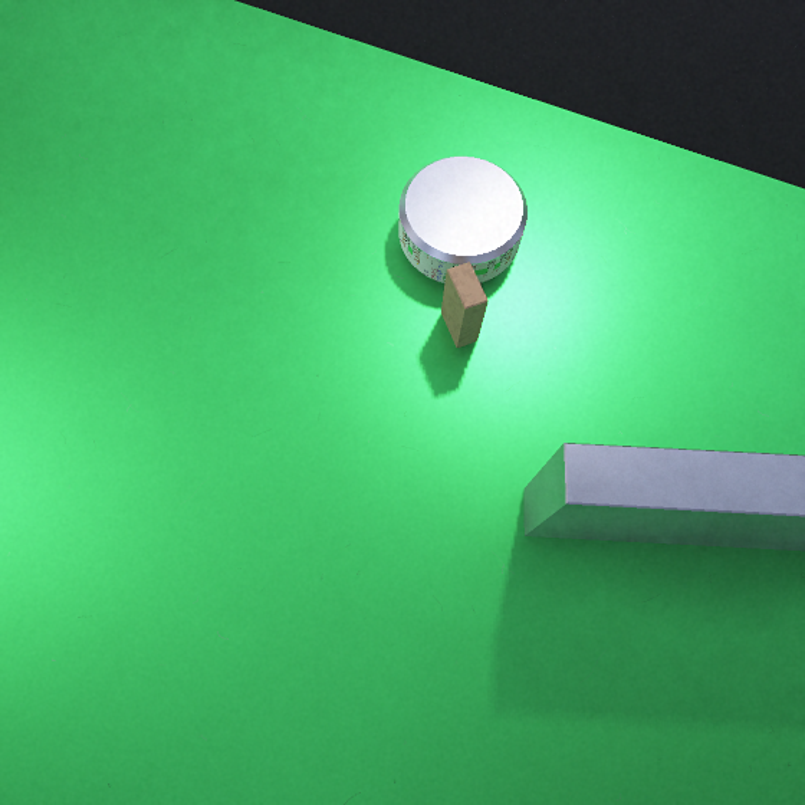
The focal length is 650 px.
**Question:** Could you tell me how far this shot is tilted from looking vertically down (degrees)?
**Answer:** 20°

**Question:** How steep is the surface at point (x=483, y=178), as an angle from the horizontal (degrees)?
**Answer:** 0°

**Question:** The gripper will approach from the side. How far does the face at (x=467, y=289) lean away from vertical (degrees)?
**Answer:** 89°

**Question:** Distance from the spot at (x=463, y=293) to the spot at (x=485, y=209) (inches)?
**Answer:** 3.1 inches

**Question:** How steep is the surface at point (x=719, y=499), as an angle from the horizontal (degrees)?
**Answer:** 0°

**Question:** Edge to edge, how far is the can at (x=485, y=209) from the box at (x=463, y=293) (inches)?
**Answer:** 0.5 inches

